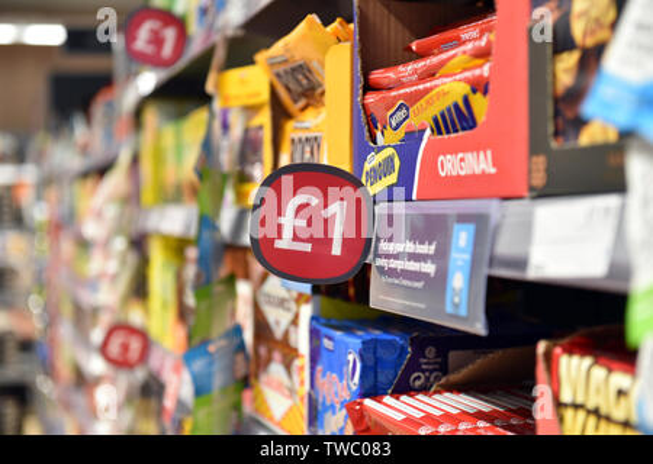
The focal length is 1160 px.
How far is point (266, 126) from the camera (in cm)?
151.9
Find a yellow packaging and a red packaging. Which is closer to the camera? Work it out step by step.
Yellow packaging: pixel (248, 128), depth ~ 161.4 cm
Red packaging: pixel (434, 64), depth ~ 111.6 cm
Depths: 111.6 < 161.4
Answer: red packaging
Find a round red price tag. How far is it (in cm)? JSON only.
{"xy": [312, 224], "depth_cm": 109.3}
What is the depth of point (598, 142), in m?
0.86
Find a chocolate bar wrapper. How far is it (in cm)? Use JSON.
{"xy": [430, 106], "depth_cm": 108.9}
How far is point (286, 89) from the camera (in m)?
1.46
